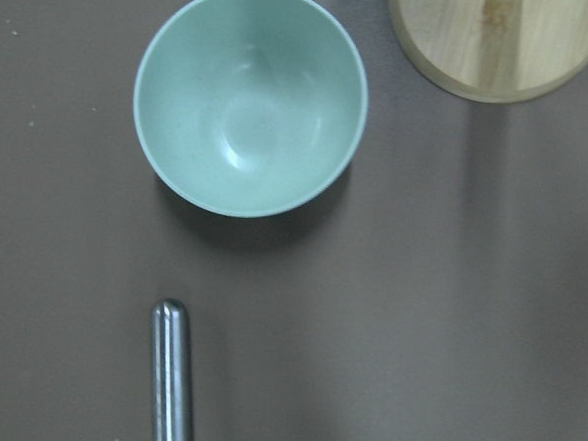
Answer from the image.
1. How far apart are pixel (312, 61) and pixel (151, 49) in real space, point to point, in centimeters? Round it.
Just about 9 centimeters.
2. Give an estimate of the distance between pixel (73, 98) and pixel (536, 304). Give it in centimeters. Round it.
About 34 centimeters, straight-line.
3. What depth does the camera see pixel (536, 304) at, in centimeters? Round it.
I'd estimate 29 centimeters.
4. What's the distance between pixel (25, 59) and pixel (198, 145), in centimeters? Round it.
My estimate is 14 centimeters.
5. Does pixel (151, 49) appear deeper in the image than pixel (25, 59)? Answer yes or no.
no
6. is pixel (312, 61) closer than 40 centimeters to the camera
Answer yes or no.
yes
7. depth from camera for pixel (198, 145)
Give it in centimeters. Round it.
Roughly 29 centimeters from the viewpoint.
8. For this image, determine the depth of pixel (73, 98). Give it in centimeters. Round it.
Somewhere near 31 centimeters.
